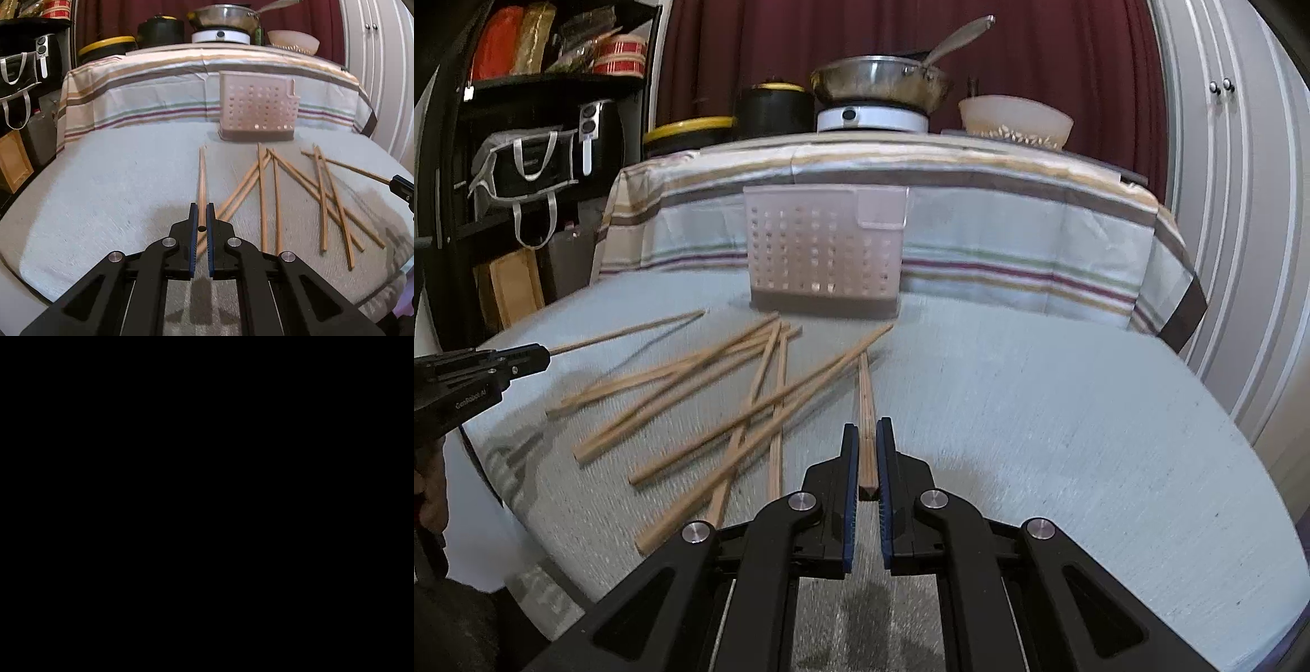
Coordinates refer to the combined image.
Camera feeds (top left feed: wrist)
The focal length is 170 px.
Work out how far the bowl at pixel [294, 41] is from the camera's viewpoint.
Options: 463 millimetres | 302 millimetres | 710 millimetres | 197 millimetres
463 millimetres
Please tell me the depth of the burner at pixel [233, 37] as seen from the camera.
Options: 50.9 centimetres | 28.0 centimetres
50.9 centimetres
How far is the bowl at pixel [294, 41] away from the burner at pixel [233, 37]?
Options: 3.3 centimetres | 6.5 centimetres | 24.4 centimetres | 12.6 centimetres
24.4 centimetres
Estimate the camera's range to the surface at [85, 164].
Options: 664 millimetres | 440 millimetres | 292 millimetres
292 millimetres
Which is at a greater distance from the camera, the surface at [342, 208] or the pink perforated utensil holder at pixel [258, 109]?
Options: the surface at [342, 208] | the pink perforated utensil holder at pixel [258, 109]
the pink perforated utensil holder at pixel [258, 109]
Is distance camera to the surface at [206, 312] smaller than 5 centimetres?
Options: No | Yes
No
